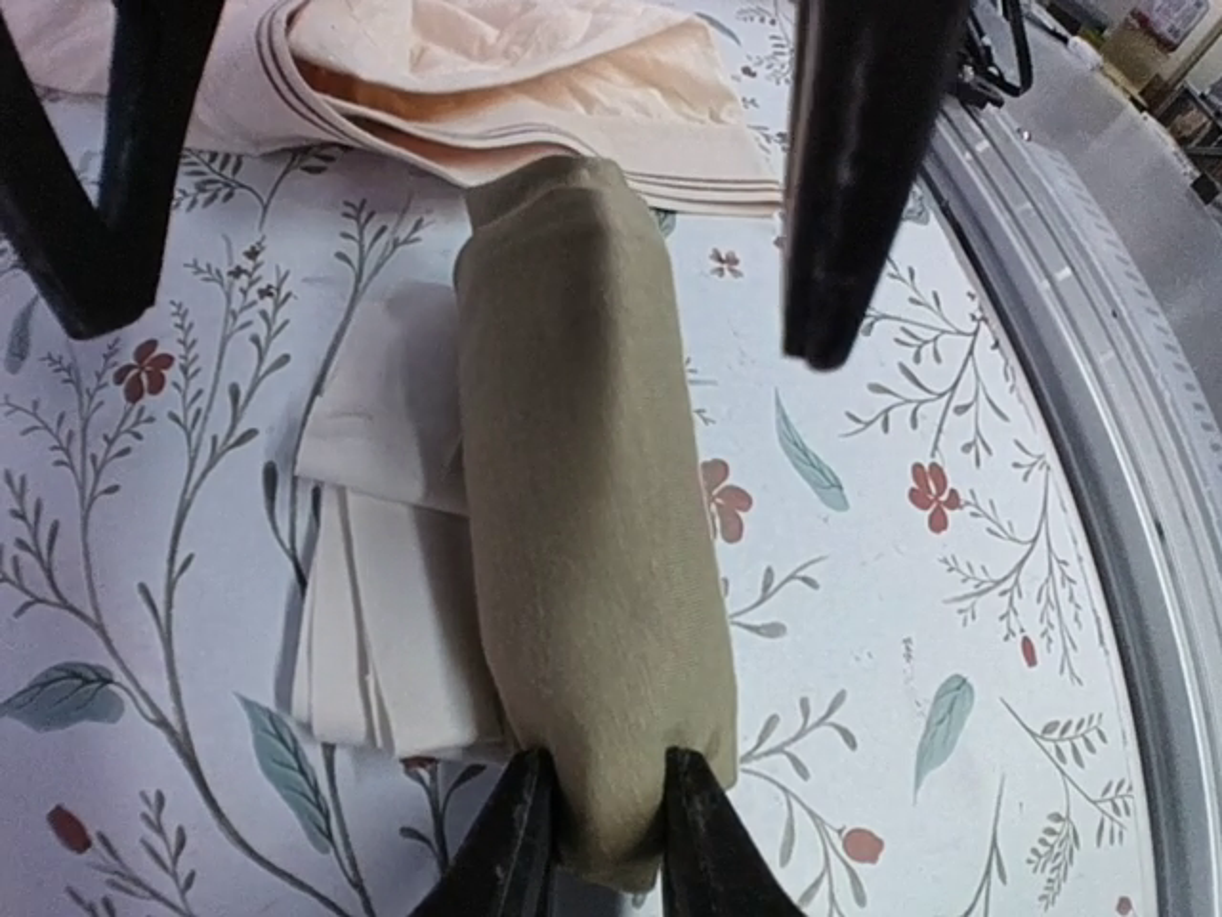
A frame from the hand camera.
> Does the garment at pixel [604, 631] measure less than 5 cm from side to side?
yes
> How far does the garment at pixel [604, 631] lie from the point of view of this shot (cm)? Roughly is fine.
About 8 cm.
